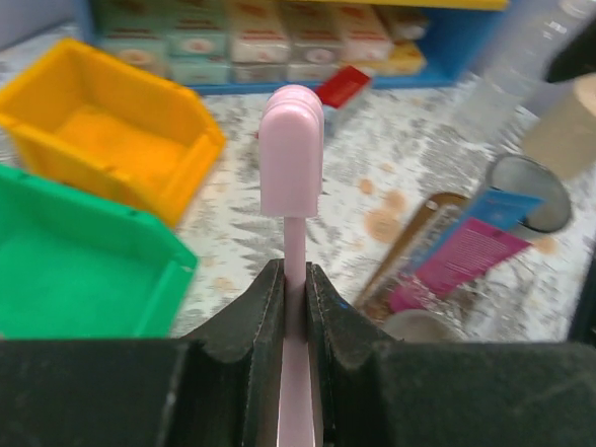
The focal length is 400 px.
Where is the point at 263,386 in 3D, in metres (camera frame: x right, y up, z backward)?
(-0.006, -0.029, -0.072)

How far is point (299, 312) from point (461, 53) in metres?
0.586

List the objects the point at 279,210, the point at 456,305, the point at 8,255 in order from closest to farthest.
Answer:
1. the point at 279,210
2. the point at 456,305
3. the point at 8,255

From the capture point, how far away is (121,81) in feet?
1.299

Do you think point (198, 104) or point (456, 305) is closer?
point (456, 305)

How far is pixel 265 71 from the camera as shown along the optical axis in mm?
492

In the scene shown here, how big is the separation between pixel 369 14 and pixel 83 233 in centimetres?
45.2

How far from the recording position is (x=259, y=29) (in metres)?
0.472

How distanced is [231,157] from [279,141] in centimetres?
37.0

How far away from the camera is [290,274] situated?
0.400ft

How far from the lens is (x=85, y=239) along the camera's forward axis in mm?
359

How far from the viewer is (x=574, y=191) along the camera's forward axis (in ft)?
1.855

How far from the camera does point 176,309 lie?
33.4 cm

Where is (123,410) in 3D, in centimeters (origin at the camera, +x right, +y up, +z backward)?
(-1.3, -1.4, -3.0)

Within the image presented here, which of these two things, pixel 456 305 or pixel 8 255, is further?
pixel 8 255

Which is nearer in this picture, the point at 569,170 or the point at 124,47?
the point at 124,47

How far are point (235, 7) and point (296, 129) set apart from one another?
46.0 cm

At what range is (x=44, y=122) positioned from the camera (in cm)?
39.5

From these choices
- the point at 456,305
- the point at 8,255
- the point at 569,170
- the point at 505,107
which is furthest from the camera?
the point at 569,170

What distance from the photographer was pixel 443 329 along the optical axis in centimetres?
27.0

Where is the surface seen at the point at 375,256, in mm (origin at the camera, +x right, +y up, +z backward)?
(85, -37, -436)

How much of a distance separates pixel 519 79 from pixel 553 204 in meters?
0.198

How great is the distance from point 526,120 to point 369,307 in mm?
467
